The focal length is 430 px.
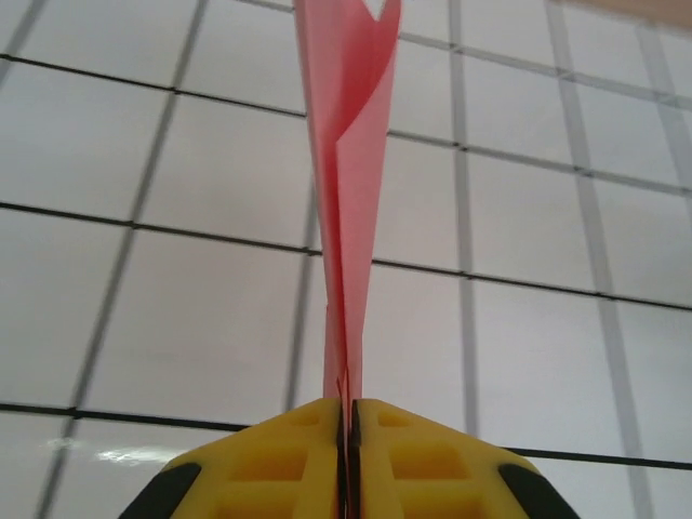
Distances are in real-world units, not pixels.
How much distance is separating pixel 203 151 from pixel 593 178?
281 mm

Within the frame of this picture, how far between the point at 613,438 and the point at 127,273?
28.9 cm

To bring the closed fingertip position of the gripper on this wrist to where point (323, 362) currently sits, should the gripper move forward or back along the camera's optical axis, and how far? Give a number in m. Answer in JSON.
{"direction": "forward", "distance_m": 0.136}

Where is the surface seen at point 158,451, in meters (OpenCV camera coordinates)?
(-0.087, 0.089, 0.199)

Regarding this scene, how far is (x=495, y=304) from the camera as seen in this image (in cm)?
26.4

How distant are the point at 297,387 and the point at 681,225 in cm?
31.1

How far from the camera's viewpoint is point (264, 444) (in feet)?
0.23

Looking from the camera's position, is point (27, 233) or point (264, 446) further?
point (27, 233)

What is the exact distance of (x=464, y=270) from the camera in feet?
0.88

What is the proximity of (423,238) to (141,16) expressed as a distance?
250 mm

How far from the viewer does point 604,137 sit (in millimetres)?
341

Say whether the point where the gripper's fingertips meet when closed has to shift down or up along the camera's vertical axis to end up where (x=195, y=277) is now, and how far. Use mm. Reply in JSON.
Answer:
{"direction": "up", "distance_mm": 26}

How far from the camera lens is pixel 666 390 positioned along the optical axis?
26.4cm

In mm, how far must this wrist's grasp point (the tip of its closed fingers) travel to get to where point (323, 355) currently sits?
139

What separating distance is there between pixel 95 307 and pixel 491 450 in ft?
0.70

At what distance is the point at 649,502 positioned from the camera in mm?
235

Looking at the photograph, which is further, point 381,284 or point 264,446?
point 381,284

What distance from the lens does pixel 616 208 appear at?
12.39 inches

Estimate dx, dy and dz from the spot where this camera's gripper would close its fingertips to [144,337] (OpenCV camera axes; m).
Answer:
(-0.103, 0.004, 0.123)

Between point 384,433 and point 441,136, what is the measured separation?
27.1cm

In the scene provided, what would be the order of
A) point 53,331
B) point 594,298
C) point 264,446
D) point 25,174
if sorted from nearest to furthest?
point 264,446
point 53,331
point 25,174
point 594,298

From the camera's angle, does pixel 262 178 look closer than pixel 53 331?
No

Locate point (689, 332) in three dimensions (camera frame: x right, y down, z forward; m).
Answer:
(0.232, 0.047, 0.285)

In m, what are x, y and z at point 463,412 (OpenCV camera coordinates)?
(0.065, 0.083, 0.234)

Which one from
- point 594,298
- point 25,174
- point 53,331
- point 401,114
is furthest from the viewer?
point 401,114

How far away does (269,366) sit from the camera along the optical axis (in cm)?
22.4

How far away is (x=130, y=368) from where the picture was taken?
0.21m
